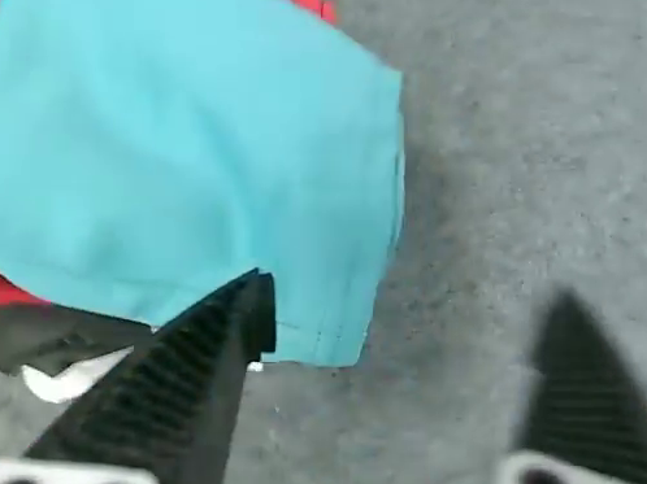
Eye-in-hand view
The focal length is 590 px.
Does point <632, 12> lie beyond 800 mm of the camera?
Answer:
No
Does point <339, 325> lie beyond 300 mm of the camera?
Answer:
No
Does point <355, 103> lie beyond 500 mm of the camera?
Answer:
No
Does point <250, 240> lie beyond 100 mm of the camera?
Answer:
Yes
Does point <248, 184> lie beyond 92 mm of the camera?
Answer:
Yes
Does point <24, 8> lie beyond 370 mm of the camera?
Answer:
No
